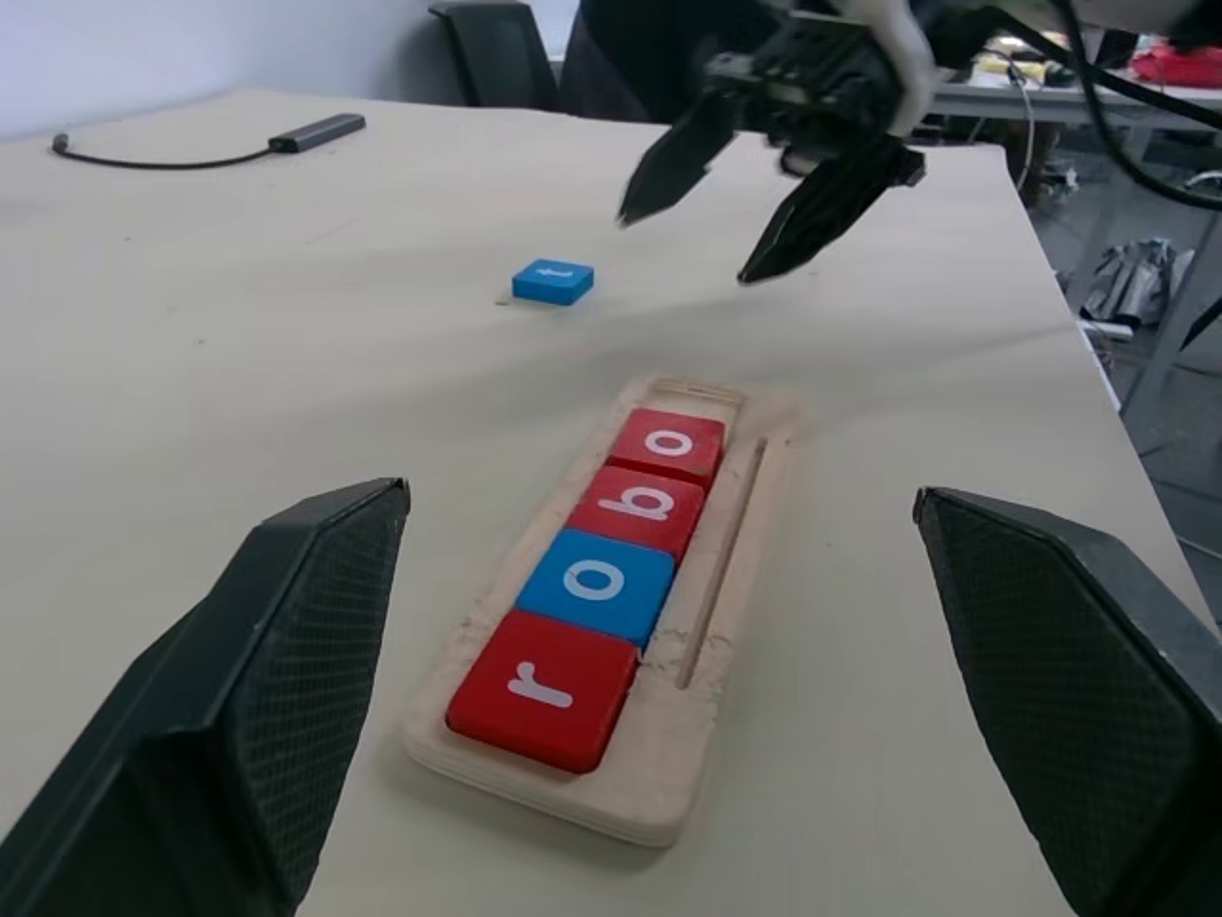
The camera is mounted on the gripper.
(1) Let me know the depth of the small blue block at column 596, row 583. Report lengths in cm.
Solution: About 17.2cm
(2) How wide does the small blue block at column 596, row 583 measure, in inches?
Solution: About 1.2in
